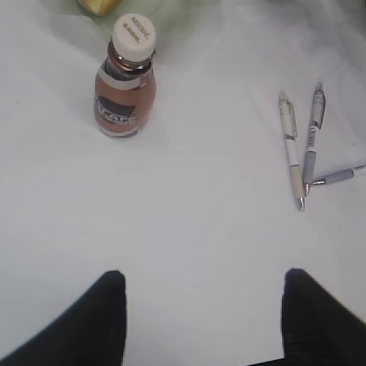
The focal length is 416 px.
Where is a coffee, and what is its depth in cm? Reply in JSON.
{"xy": [125, 85], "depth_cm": 35.3}
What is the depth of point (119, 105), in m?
0.378
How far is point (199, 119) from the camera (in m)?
0.488
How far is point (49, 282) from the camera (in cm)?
41.4
